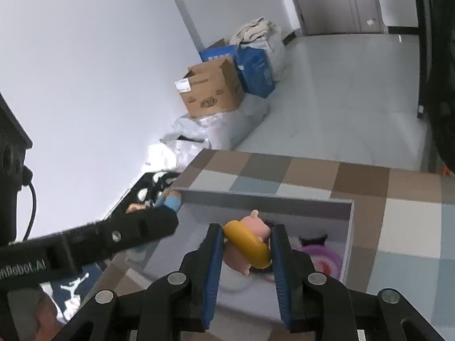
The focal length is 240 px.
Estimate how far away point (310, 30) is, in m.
2.16
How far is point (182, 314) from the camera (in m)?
0.07
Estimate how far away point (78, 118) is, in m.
0.81
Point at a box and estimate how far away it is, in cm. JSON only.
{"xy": [211, 89], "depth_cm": 108.7}
